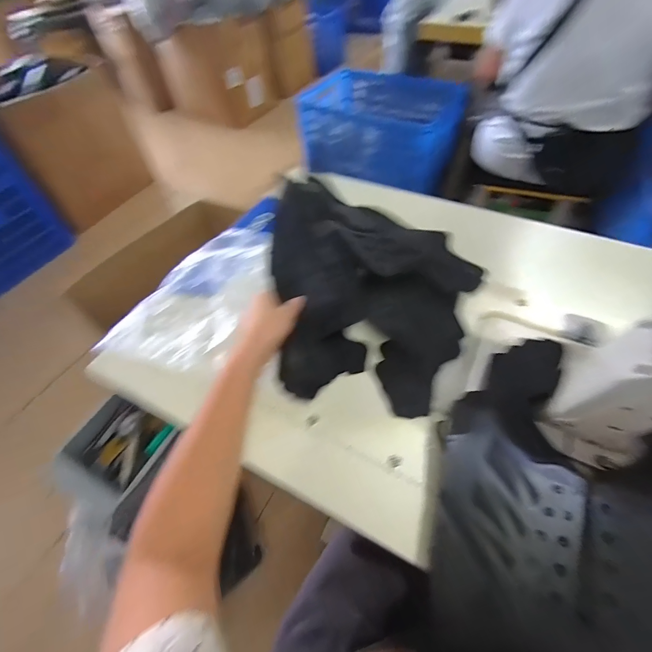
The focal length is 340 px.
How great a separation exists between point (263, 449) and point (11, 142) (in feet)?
7.11

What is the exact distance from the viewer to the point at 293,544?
3.301 feet

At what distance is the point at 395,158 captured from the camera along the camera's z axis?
4.884ft

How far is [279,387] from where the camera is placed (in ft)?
1.35

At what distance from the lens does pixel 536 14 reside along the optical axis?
2.652ft

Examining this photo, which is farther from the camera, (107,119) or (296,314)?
(107,119)

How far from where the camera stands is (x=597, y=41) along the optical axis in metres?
0.74

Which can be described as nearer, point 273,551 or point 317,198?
point 317,198

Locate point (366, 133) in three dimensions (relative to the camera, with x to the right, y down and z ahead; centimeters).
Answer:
(17.6, -83.9, 146.4)

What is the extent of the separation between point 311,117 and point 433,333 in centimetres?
142.6

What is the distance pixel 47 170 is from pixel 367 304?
2105 millimetres

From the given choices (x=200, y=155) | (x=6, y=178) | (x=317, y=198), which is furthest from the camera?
(x=200, y=155)

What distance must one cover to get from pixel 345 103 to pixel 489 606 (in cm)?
183.5

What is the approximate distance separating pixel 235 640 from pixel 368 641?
680mm

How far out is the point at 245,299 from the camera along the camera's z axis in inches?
18.99

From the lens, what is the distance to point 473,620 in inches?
11.23

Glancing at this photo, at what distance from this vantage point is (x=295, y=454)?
36.7 centimetres

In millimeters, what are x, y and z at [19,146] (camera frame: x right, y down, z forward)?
(-1496, -878, 1641)

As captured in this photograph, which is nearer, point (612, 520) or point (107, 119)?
point (612, 520)

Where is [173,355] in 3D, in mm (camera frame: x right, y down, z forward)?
(-204, 39, 449)

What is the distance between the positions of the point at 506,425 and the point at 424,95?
5.425ft

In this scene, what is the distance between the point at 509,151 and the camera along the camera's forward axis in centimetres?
108.2

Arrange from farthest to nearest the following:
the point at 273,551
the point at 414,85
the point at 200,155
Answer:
1. the point at 200,155
2. the point at 414,85
3. the point at 273,551
